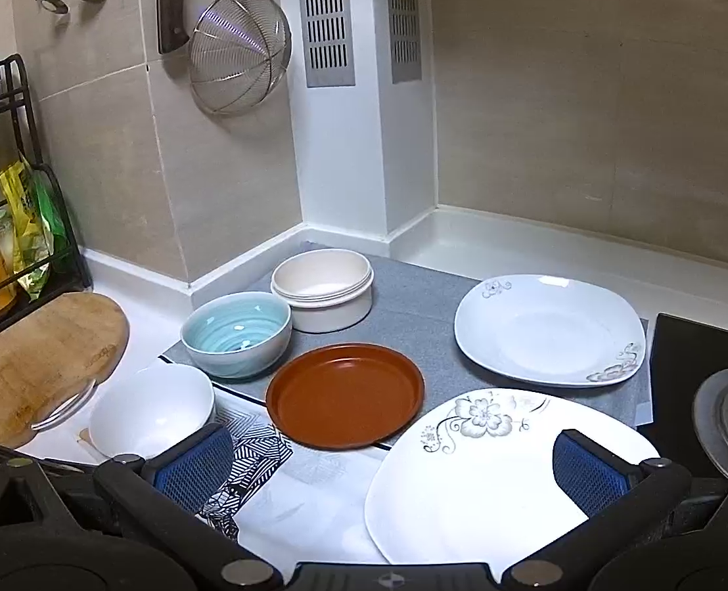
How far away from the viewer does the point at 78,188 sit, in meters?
0.675
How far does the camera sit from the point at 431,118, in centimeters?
70.2
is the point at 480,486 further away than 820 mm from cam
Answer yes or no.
No.
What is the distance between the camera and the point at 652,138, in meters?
0.552
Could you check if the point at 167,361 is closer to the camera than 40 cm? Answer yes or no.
No.
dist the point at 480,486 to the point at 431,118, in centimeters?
54.1
